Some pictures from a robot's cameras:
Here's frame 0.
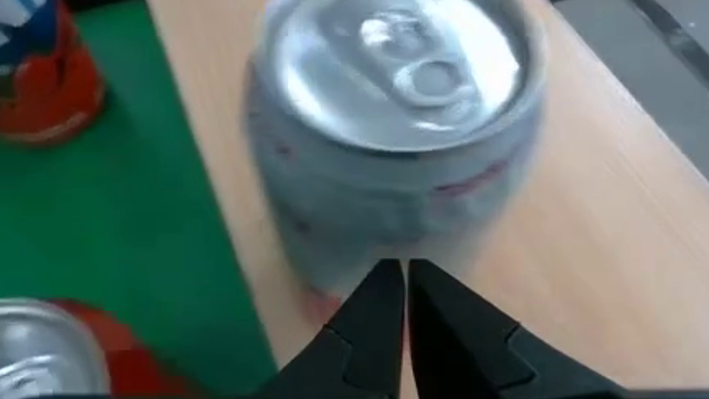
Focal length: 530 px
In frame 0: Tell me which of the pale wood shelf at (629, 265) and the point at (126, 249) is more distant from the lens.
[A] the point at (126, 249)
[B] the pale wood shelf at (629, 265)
[A] the point at (126, 249)
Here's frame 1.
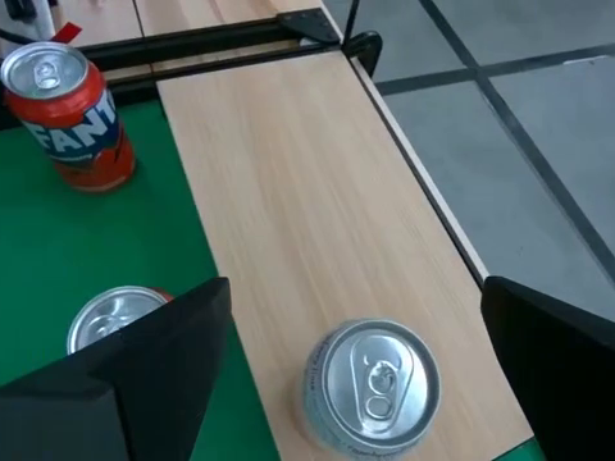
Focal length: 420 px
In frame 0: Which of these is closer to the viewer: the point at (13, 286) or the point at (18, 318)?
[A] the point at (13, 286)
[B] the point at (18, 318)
[B] the point at (18, 318)
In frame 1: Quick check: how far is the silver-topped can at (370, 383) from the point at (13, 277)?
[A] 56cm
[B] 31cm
[B] 31cm
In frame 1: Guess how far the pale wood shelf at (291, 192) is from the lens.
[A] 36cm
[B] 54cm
[A] 36cm
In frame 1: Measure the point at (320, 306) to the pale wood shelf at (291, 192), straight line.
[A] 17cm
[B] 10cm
[B] 10cm
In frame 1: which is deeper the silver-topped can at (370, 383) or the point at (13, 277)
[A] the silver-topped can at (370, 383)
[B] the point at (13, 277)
[B] the point at (13, 277)
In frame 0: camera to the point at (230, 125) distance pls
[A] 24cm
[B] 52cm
[A] 24cm
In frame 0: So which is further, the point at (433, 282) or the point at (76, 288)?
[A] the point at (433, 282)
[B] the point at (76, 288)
[B] the point at (76, 288)
